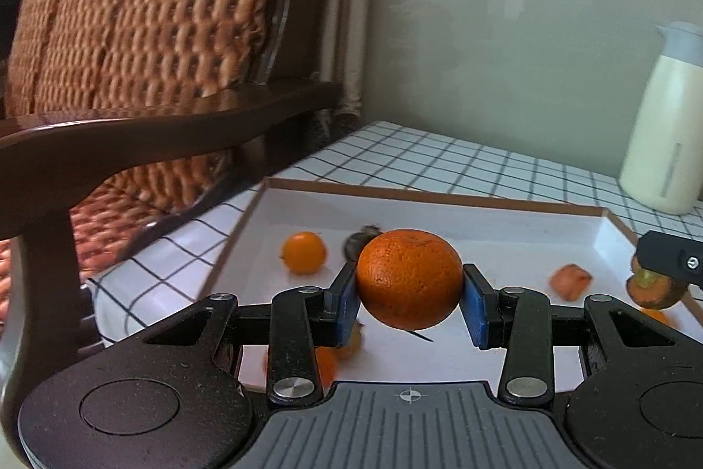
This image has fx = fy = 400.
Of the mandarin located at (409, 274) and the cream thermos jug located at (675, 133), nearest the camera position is the mandarin.
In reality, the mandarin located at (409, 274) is 1.4 in wide.
